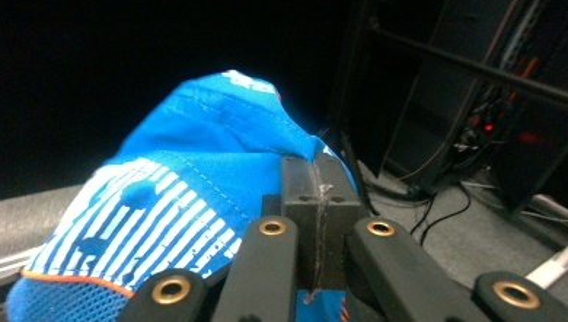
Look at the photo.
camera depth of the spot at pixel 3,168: 36in
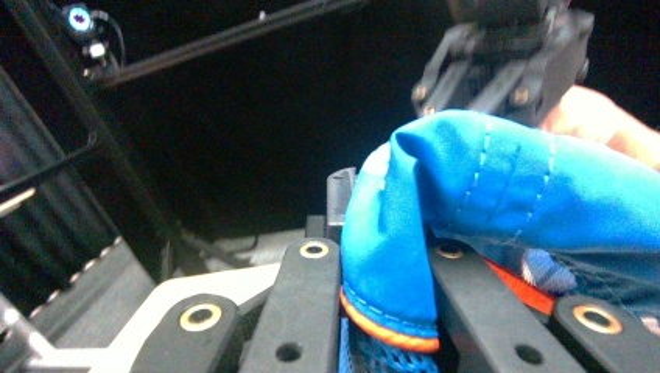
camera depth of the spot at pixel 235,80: 51in
